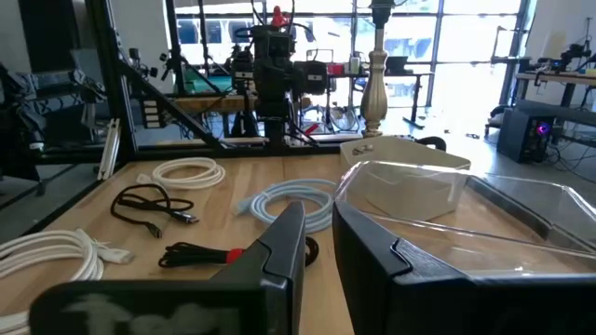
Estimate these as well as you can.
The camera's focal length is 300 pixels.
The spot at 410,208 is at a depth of 44.8 centimetres.
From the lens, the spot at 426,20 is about 433.4 centimetres away.
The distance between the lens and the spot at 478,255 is 38.4 centimetres.
